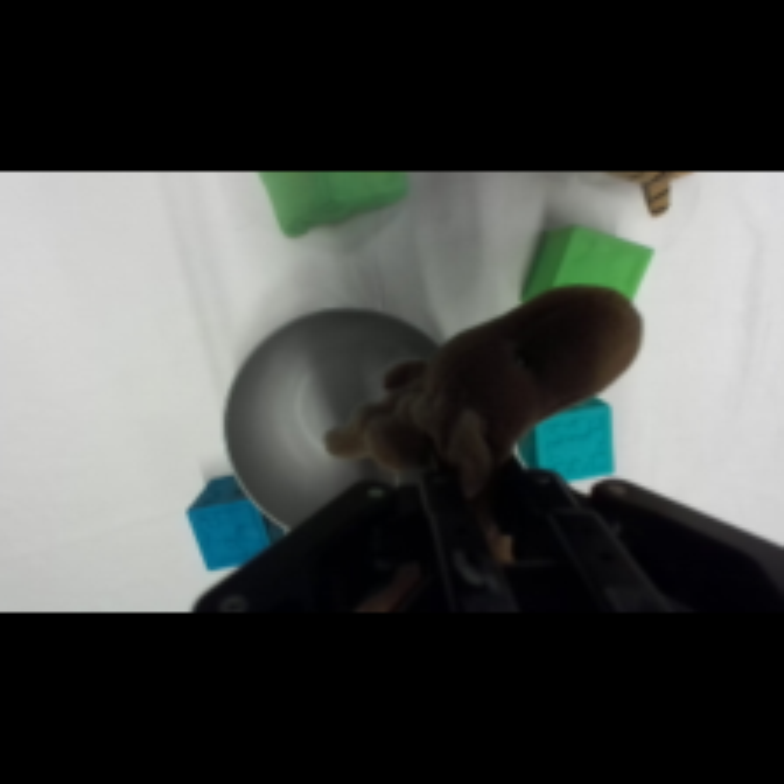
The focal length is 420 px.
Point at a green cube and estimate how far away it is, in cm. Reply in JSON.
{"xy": [302, 201], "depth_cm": 27.0}
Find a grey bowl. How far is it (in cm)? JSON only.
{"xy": [302, 383], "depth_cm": 34.6}
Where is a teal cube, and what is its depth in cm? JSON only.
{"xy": [575, 446], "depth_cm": 31.1}
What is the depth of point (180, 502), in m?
0.38
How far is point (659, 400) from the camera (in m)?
0.35
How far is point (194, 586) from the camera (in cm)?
40.3
